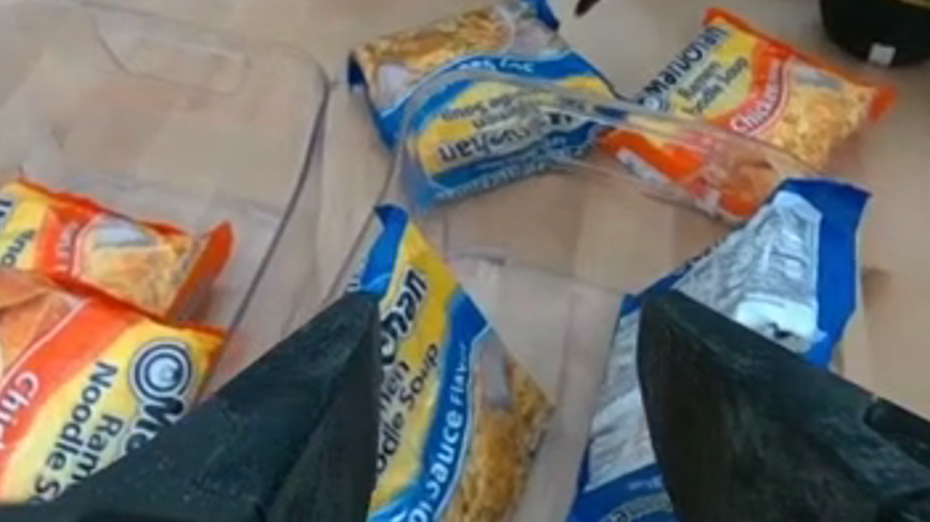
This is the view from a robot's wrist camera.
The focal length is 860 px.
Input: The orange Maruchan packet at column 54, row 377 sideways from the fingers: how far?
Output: left by 144 millimeters
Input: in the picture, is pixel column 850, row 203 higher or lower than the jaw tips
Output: higher
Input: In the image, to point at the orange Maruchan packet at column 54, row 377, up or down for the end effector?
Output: down
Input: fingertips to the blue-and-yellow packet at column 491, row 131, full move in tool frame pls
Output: right by 15 millimeters / down by 57 millimeters / forward by 293 millimeters
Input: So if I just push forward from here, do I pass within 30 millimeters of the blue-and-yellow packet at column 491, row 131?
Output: no
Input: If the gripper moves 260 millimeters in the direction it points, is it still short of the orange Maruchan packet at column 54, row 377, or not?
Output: no
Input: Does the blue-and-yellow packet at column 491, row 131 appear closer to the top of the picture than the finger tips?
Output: yes
